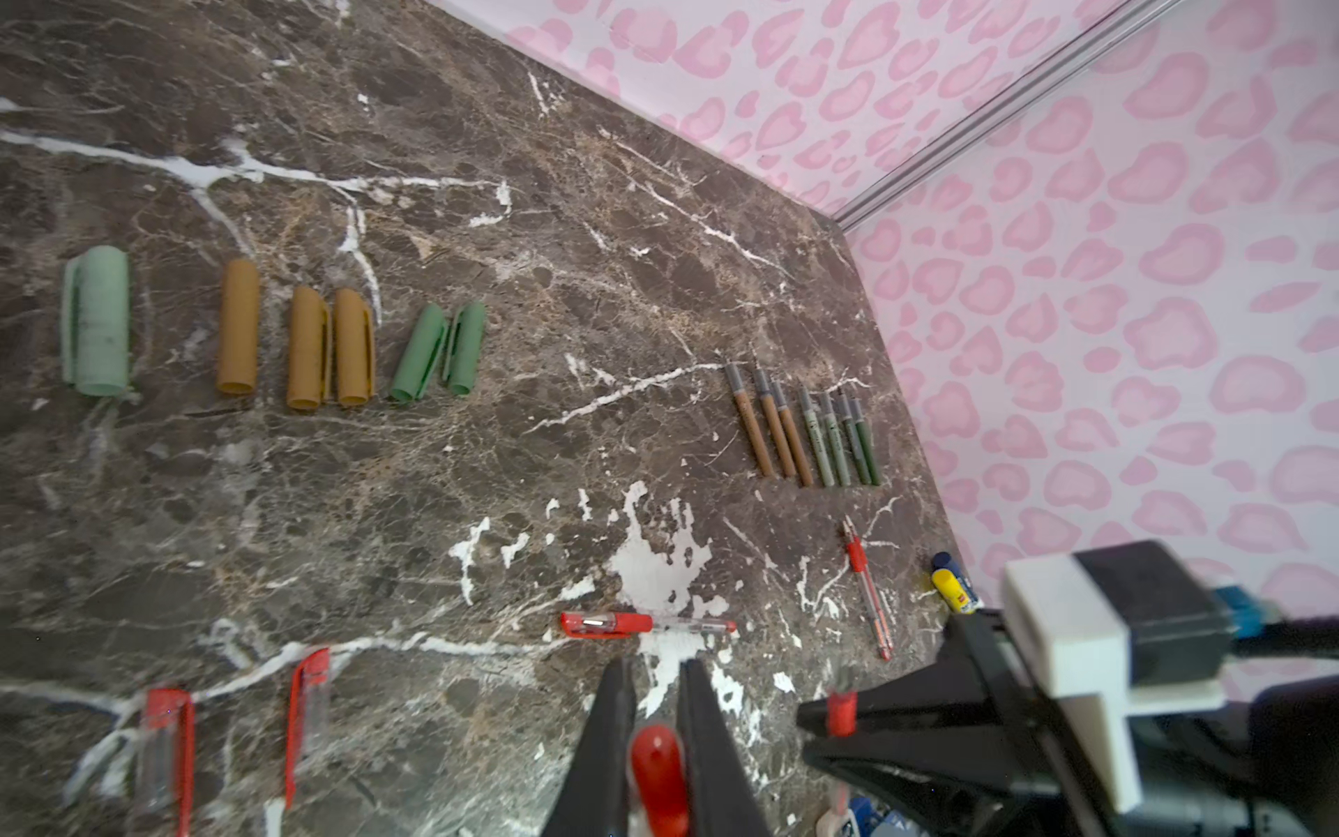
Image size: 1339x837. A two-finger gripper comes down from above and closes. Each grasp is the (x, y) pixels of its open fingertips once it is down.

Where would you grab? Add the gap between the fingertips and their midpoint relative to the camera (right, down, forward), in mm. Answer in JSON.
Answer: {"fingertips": [[386, 329], [490, 370]], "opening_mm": 60, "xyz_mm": [-126, -37, 279]}

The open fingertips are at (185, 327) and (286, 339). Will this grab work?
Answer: Yes

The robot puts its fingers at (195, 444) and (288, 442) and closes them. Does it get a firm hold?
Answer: No

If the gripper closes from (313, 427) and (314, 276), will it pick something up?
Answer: Yes

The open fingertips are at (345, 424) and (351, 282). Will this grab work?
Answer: Yes

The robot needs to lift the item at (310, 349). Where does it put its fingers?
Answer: [[307, 268], [347, 437]]

